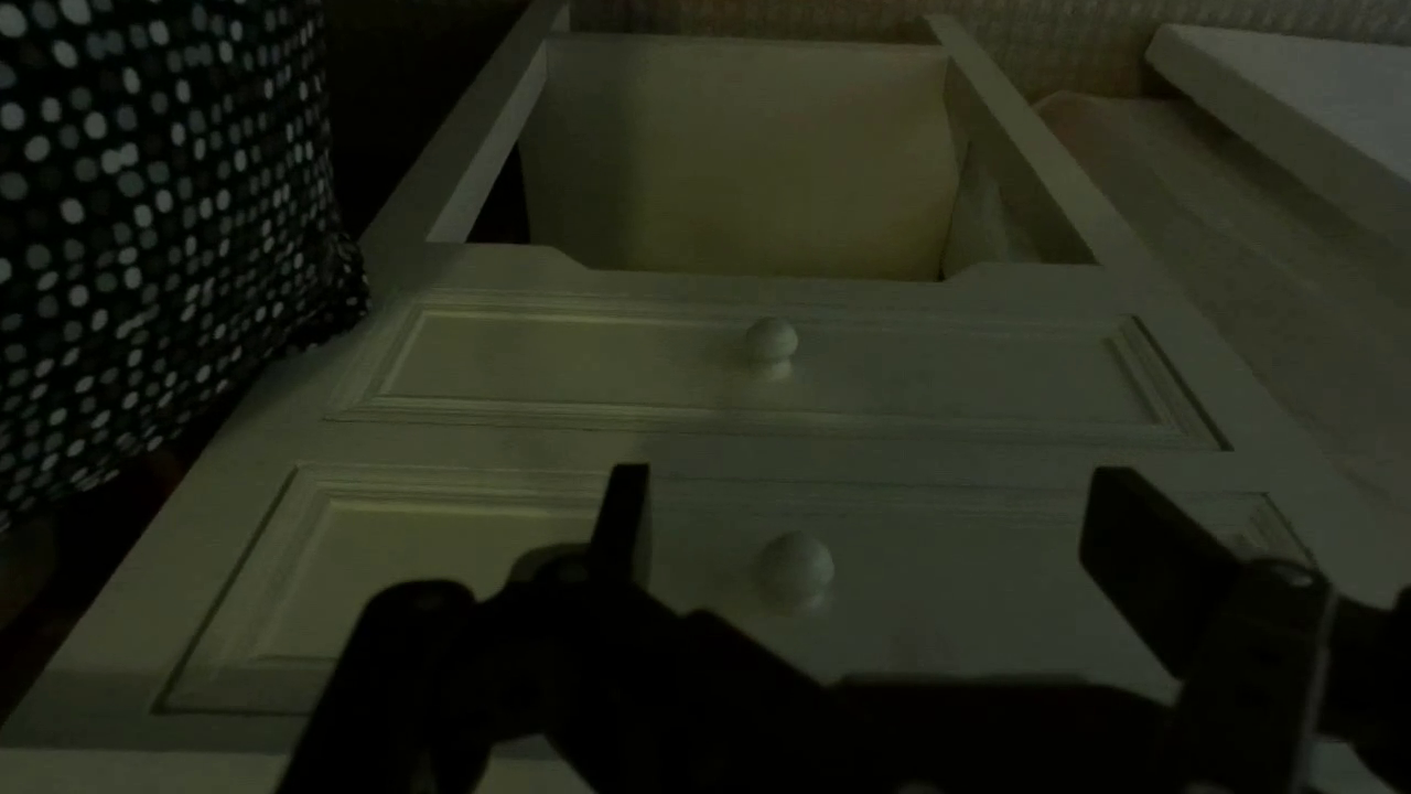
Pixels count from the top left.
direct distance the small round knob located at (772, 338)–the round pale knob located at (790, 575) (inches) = 4.1
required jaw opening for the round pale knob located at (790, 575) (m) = 0.020
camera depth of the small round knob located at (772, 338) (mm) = 291
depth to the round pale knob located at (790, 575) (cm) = 21.1
